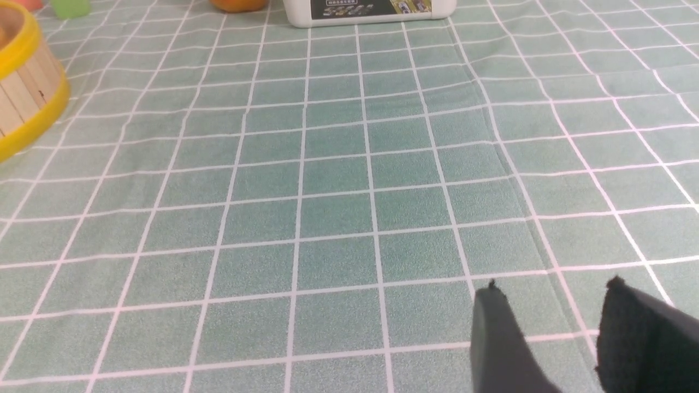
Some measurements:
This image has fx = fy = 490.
- Give me the difference in range between the basket seen at (22, 93) and point (26, 278), the first being farther.
- 0.096 meters
- Distance, the basket seen at (22, 93) to point (594, 87)?
- 0.457 meters
- How long would a straight line from point (270, 95) to point (279, 344) be?
- 0.247 meters
- quick q: point (544, 66) under 0.9 meters from the cam? Answer yes or no.
- Yes
- Where along the depth axis is point (279, 344), counting from the camera?
- 0.249 meters
